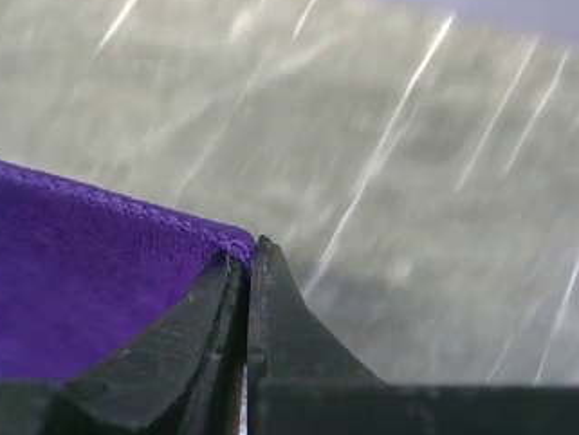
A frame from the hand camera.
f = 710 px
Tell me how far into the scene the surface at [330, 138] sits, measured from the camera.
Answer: 0.350 m.
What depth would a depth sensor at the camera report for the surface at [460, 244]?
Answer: 0.347 m.
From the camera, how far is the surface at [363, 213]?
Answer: 0.346 m.
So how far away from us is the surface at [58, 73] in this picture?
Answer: 0.346 m.
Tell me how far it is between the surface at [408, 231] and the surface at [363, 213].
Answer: 0.023 m.
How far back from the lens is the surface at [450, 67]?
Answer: 0.358 m.
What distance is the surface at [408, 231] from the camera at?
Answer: 0.346 m.
